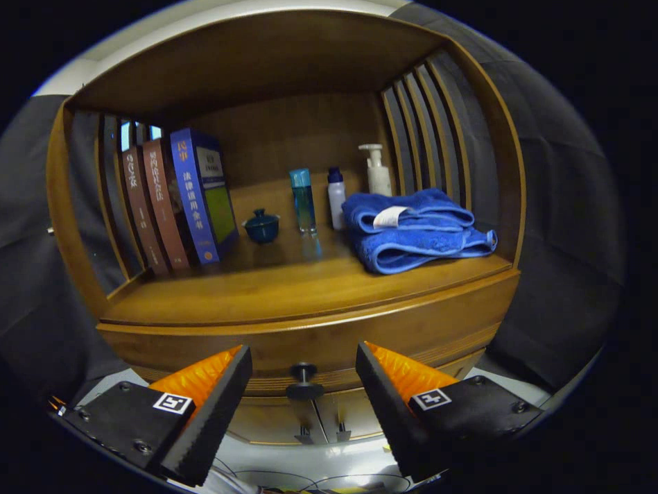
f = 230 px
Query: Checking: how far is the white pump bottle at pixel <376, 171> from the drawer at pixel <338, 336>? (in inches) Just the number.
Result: 15.1
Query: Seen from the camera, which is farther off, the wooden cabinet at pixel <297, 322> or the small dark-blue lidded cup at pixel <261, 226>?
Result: small dark-blue lidded cup
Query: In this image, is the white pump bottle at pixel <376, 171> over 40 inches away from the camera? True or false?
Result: False.
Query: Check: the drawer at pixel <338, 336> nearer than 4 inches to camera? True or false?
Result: False.
